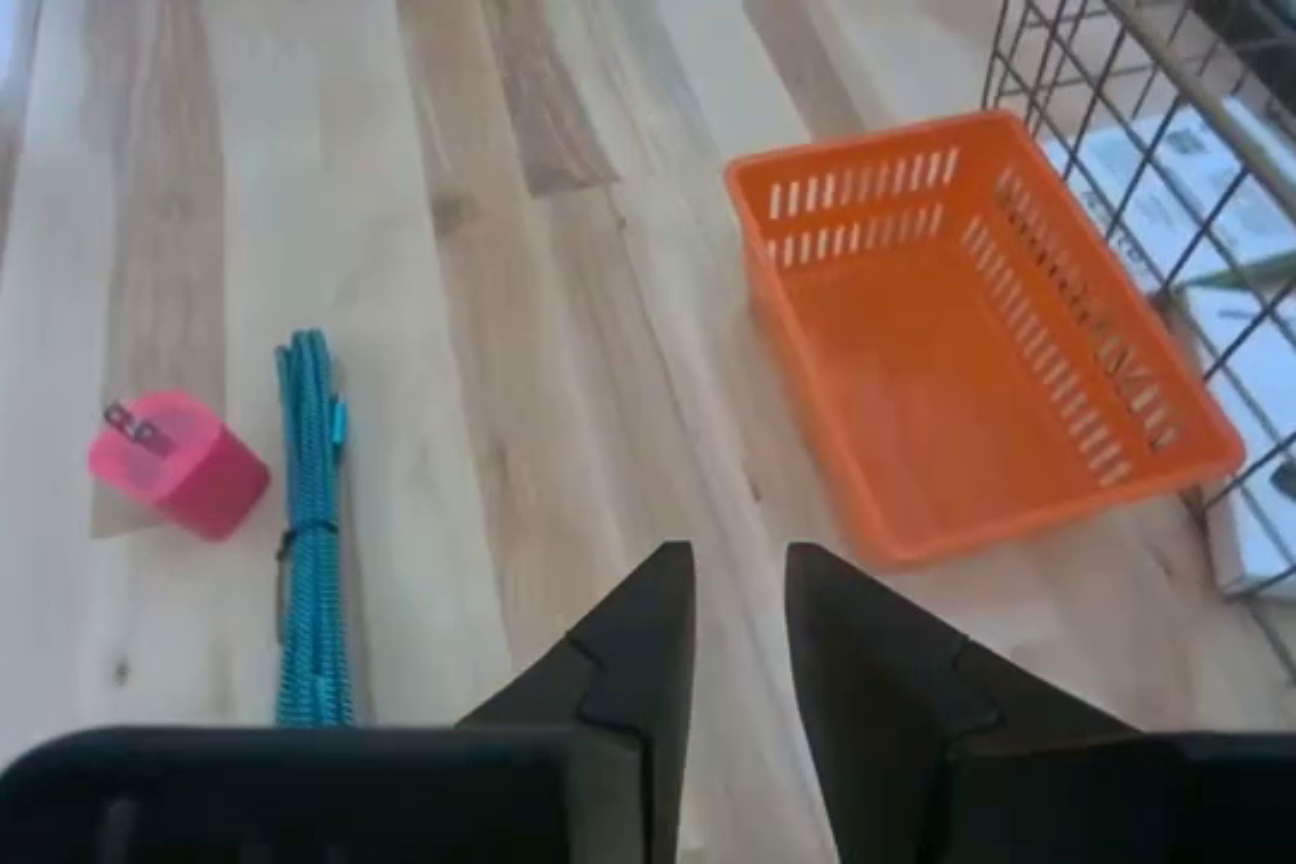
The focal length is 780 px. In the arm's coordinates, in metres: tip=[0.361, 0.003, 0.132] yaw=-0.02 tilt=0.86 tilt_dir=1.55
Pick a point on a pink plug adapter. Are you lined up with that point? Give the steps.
Pink plug adapter: pixel (171, 457)
Going straight down, the gripper lands at: (699, 726)
Offset right in the picture ≈ -0.162 m
Offset up in the picture ≈ 0.072 m
Picture right, in the arm's axes = (cos(yaw), sin(yaw)) = (cos(-0.02), sin(-0.02)) = (1.000, -0.020)
Picture up, in the arm's axes = (-sin(yaw), cos(yaw)) = (0.020, 1.000)
Move = offset right · picture right + offset up · picture up = -0.162 · (1.000, -0.020) + 0.072 · (0.020, 1.000) = (-0.161, 0.075) m
New position = tip + move = (0.361, 0.003) + (-0.161, 0.075) = (0.200, 0.078) m
Length of the move = √((-0.161)² + 0.075²) = 0.178 m
Lined up (within 0.02 m)? 0.178 ≥ 0.02, so no
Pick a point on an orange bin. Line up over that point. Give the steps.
Orange bin: pixel (1009, 409)
Going straight down, the gripper lands at: (699, 726)
Offset right in the picture ≈ 0.117 m
Offset up in the picture ≈ 0.111 m
Picture right, in the arm's axes = (cos(yaw), sin(yaw)) = (cos(-0.02), sin(-0.02)) = (1.000, -0.020)
Picture up, in the arm's axes = (-sin(yaw), cos(yaw)) = (0.020, 1.000)
Move = offset right · picture right + offset up · picture up = 0.117 · (1.000, -0.020) + 0.111 · (0.020, 1.000) = (0.119, 0.109) m
New position = tip + move = (0.361, 0.003) + (0.119, 0.109) = (0.480, 0.112) m
Length of the move = √(0.119² + 0.109²) = 0.161 m
Lined up before the move (within 0.02 m)? 0.161 ≥ 0.02, so no
